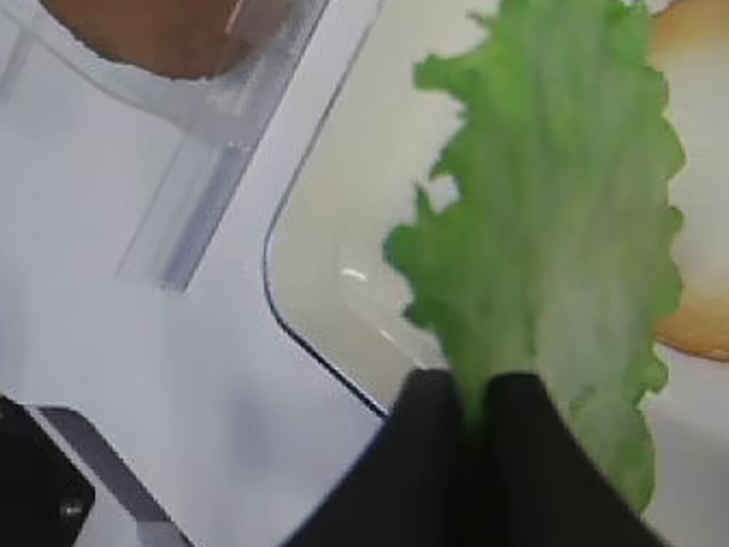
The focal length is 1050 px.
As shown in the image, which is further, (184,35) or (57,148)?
(57,148)

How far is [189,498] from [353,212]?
124mm

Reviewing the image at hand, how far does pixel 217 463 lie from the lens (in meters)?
0.390

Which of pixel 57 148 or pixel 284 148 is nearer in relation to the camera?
pixel 284 148

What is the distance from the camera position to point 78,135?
478 mm

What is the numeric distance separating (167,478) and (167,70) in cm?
15.0

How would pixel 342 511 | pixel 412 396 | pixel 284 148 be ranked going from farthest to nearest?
pixel 284 148, pixel 412 396, pixel 342 511

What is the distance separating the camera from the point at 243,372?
0.388 m

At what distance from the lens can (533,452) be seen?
9.7 centimetres

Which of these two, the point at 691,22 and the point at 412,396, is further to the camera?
the point at 691,22

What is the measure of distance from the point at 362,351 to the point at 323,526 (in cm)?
25.0

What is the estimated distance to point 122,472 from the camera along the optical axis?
1.493 ft

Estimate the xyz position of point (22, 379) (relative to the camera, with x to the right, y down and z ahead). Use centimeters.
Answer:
(-14.5, 4.5, 47.9)

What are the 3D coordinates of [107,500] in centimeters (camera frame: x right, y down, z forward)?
(-10.5, 9.3, 46.2)

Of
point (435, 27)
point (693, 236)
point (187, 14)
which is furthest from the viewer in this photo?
point (187, 14)

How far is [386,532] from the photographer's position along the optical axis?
0.276 feet

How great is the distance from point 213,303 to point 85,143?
0.379ft

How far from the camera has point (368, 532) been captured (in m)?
0.084

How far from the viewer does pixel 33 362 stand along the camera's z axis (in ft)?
1.561

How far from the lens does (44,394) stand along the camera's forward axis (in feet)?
1.530

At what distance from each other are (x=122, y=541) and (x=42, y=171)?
0.165 meters

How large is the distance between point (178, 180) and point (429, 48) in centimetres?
13.2

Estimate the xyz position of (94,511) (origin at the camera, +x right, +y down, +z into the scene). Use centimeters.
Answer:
(-11.1, 9.9, 46.6)
